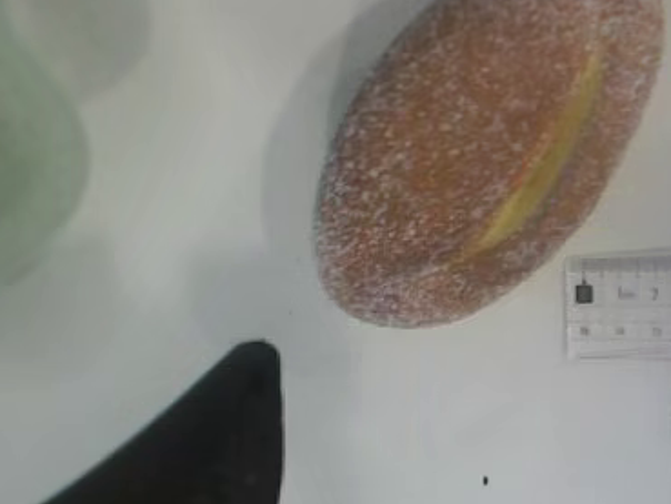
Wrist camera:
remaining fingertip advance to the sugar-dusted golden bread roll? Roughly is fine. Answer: 8 centimeters
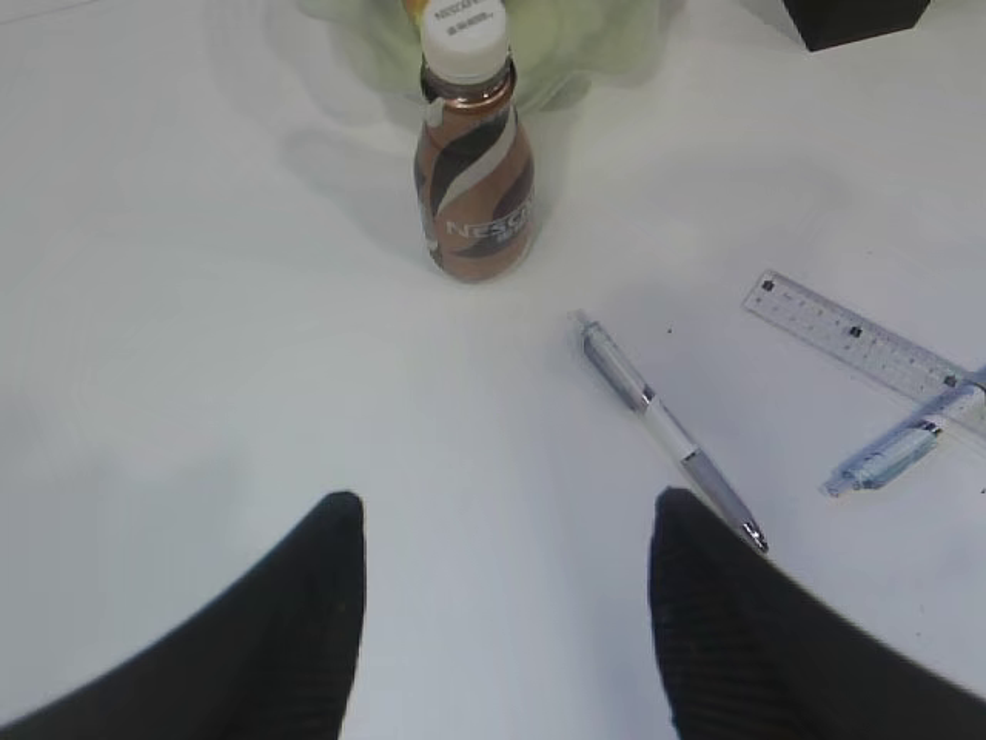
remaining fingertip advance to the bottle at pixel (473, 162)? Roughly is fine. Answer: 23 centimeters
